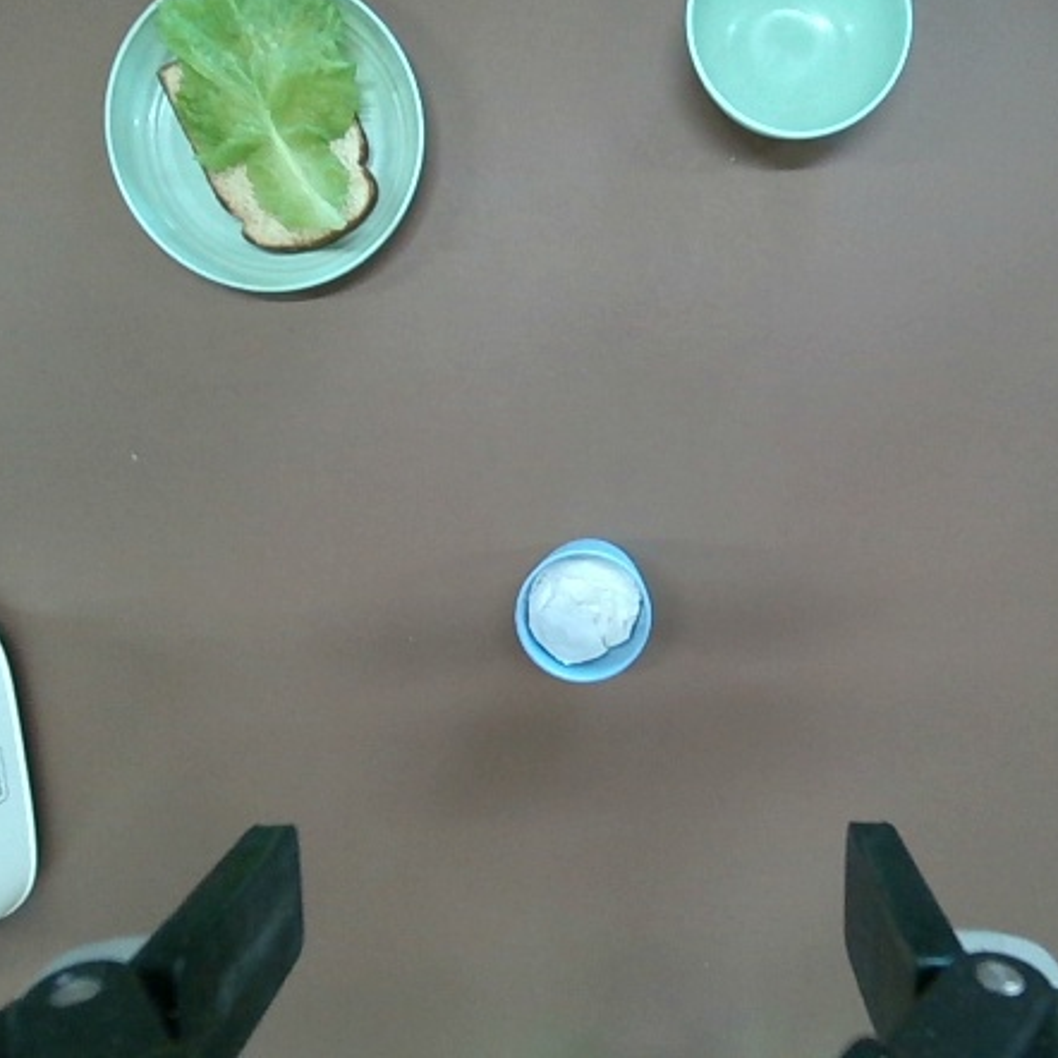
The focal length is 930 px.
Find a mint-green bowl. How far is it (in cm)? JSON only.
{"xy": [798, 22], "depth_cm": 57.7}
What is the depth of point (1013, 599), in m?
0.64
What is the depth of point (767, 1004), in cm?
68.1
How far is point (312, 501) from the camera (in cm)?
63.2
